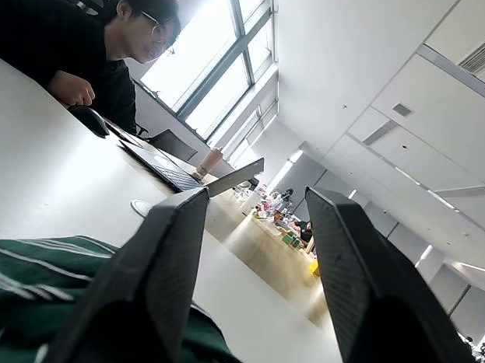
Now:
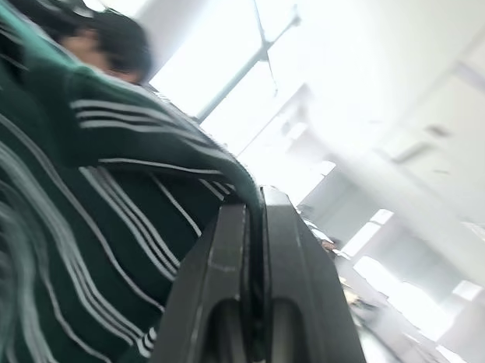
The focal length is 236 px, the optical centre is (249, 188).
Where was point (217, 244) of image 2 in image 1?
on the gripper
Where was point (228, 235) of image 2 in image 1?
on the gripper
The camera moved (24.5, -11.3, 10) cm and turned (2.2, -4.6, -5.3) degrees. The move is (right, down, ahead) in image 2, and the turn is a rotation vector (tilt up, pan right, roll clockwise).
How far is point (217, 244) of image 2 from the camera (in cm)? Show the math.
Same point in image 1: it moves with the camera, so can't triangulate
Depth ≈ 6.3 cm
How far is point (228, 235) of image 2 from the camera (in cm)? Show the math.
Same point in image 1: it moves with the camera, so can't triangulate
Depth ≈ 6.6 cm
